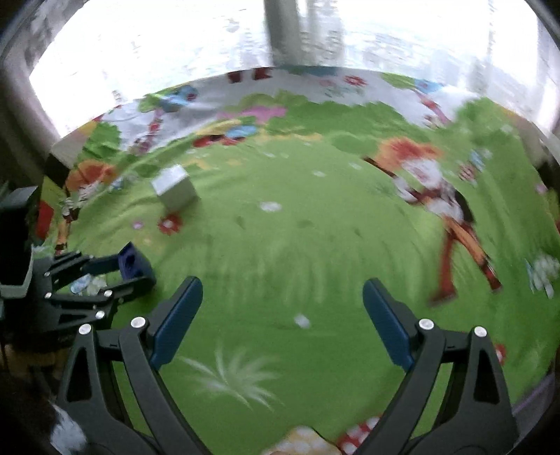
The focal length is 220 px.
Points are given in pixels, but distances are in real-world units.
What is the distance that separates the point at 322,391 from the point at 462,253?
192mm

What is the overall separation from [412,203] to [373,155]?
9.3 cm

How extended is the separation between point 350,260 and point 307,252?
1.58 inches

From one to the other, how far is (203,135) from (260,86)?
0.17 metres

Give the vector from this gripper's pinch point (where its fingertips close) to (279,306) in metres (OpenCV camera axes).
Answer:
(-0.004, 0.037, 0.039)

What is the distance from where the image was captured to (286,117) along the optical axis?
356mm

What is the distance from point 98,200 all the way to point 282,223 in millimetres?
315

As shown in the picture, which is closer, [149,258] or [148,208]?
[149,258]

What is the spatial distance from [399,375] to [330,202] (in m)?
0.18

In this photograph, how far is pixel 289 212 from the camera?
0.745 ft

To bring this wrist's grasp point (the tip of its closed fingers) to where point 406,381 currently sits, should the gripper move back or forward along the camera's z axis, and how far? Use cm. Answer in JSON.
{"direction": "back", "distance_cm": 8.7}

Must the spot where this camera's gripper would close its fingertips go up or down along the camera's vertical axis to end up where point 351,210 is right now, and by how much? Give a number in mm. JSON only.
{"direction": "up", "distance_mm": 45}

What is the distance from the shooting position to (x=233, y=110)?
39.4cm

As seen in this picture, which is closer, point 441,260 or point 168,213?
point 441,260

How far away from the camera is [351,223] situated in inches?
8.28

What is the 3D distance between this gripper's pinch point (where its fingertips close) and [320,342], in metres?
0.07

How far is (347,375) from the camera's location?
0.13 m

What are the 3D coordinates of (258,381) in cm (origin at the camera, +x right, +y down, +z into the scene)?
(-2.0, 12.8, 13.2)

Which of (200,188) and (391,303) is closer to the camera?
(391,303)

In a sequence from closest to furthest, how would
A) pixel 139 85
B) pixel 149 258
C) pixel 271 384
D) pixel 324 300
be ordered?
pixel 271 384 < pixel 324 300 < pixel 149 258 < pixel 139 85

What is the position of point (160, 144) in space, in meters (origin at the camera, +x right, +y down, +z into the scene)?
(-0.252, -0.151, 0.373)

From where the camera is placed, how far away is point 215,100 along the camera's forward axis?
403mm

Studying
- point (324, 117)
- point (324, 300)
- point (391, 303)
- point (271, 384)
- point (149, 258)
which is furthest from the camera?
point (324, 117)

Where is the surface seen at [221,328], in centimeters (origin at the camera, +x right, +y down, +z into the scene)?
(-5.2, 9.4, 16.1)

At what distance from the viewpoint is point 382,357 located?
0.13 metres

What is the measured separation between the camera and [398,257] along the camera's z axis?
18.0 cm

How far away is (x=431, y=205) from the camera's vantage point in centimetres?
20.9
